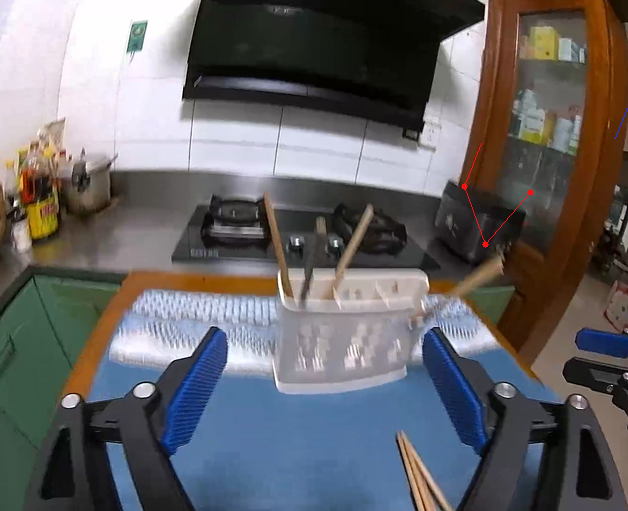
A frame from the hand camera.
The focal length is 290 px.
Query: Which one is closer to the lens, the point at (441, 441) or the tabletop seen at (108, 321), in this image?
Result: the point at (441, 441)
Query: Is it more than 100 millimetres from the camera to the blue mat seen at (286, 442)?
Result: yes
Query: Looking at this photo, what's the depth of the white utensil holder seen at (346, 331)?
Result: about 303 millimetres
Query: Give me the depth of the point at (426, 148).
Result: about 1104 millimetres
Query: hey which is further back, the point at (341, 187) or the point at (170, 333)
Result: the point at (341, 187)
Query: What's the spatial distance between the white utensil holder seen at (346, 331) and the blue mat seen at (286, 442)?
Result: about 147 millimetres
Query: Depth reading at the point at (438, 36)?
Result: about 763 millimetres
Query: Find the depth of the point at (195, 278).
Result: about 554 millimetres
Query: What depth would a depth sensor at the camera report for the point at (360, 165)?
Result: about 1096 millimetres
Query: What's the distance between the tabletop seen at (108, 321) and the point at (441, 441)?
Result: about 530 millimetres
